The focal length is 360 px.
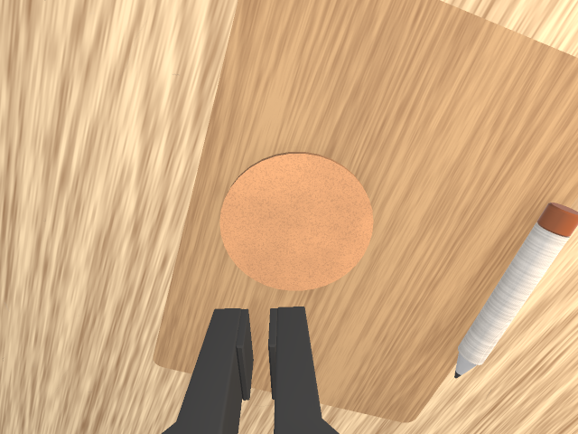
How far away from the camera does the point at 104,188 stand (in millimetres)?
215

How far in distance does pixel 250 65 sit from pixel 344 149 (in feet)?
0.220

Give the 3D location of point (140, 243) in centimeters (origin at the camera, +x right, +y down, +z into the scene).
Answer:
(-9.5, 1.7, 23.1)

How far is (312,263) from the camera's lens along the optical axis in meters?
0.231

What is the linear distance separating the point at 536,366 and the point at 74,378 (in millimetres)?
357

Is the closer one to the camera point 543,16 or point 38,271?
point 543,16

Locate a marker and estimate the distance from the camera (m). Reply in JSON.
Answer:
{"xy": [517, 284], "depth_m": 0.224}

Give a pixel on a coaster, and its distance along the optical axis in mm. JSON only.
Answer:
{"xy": [296, 221], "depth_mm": 218}

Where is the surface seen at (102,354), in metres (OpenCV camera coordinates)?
(-0.140, 0.103, 0.271)

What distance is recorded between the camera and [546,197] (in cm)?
21.7

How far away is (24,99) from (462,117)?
0.772 ft

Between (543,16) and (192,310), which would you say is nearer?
(543,16)

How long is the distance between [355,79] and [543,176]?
126 mm

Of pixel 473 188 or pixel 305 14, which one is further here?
pixel 473 188

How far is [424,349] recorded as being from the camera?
268 mm

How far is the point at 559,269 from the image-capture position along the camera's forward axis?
240 millimetres

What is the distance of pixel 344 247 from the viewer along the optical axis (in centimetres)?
22.6

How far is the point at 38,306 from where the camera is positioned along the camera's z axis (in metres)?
0.251

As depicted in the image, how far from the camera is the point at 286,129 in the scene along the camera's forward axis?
0.199m
